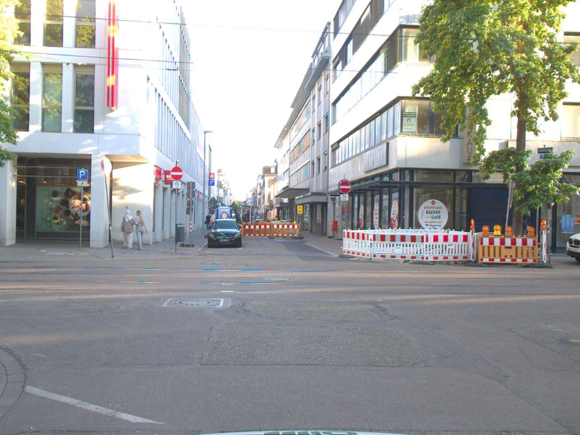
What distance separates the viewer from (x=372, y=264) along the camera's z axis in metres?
21.0

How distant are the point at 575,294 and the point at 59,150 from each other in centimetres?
2030

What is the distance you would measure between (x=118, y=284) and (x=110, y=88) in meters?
12.8

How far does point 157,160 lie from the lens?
30.4 metres

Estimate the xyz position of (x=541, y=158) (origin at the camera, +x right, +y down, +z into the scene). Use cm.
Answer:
(935, -208, 2192)

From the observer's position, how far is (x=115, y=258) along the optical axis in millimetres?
21325

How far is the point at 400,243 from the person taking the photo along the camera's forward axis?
72.7 feet

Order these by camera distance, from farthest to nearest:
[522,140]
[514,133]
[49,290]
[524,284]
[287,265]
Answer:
[514,133] > [522,140] > [287,265] > [524,284] > [49,290]

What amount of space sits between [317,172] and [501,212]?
2770 cm

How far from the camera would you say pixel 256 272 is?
55.5ft

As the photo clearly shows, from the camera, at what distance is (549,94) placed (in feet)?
73.0

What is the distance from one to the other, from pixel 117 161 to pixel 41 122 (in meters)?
3.54

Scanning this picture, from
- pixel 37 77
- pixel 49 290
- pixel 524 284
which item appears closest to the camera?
pixel 49 290

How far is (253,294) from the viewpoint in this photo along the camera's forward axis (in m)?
12.4

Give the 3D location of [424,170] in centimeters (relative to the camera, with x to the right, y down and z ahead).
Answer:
(615, -205, 2682)

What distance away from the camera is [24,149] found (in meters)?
24.5

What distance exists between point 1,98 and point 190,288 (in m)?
16.4

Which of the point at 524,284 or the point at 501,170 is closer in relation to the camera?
the point at 524,284

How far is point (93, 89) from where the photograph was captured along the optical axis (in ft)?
83.3

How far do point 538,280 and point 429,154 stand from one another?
11.4 meters

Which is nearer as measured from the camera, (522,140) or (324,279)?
(324,279)

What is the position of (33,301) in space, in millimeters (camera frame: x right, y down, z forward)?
(-4684, 1456, 10619)

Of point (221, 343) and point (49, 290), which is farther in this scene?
point (49, 290)
